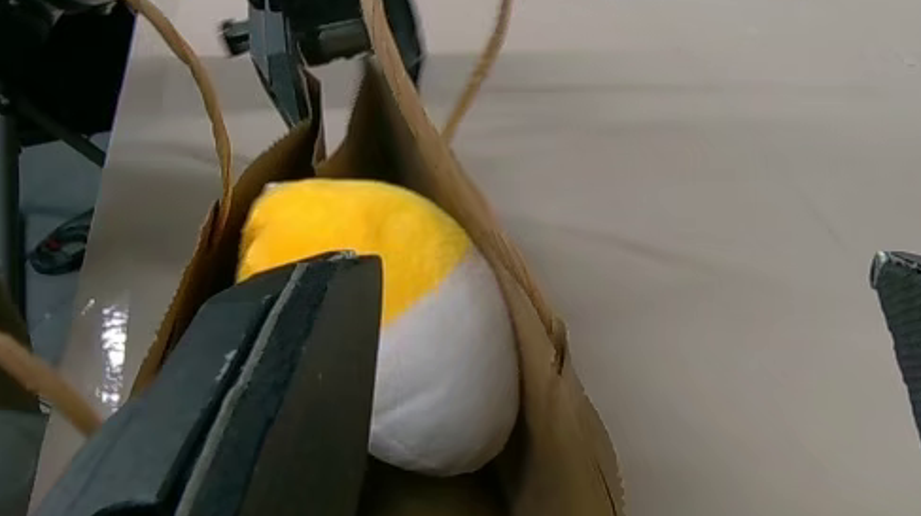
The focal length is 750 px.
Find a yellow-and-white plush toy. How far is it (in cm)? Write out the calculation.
Location: (445, 414)
Edge pixels: (296, 182), (500, 450)
Size in pixels = sqrt((500 - 296)^2 + (450 - 182)^2) = 337 px
Actual size: about 11.1 cm
Depth = focal length * actual size / size in pixels = 750 * 11.1 / 337 = 24.7 cm
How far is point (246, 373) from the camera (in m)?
0.07
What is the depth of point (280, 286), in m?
0.08
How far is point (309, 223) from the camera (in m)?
0.23
